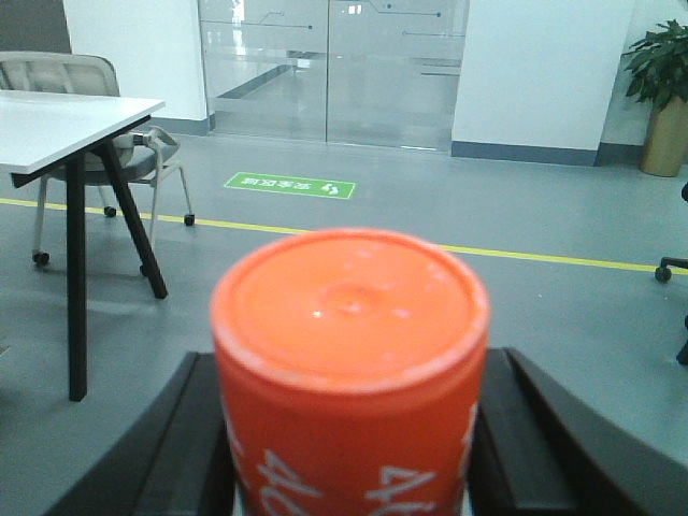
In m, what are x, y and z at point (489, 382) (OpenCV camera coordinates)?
(0.025, 0.025, 0.093)

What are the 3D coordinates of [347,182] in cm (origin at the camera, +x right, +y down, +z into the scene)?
(1.7, -35.0, 330.9)

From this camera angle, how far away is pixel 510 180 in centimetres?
342.1

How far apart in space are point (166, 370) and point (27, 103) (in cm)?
94.8

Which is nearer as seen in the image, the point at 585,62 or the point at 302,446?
the point at 302,446

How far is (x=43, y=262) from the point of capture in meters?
2.285

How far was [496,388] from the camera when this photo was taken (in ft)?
0.304

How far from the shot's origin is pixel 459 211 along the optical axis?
9.609 feet

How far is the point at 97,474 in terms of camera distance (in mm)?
72

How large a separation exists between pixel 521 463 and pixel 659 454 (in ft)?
0.060

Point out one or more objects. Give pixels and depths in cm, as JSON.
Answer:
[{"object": "orange capacitor", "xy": [350, 313], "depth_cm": 8.4}]

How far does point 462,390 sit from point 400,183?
3.276 m

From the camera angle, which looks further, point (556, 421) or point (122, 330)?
point (122, 330)

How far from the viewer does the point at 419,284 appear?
9.0 cm

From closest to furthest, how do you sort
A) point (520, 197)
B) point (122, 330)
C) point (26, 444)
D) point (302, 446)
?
point (302, 446) → point (26, 444) → point (122, 330) → point (520, 197)

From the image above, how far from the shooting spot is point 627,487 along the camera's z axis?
0.214 ft

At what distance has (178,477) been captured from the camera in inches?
2.90

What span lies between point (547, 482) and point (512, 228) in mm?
2791
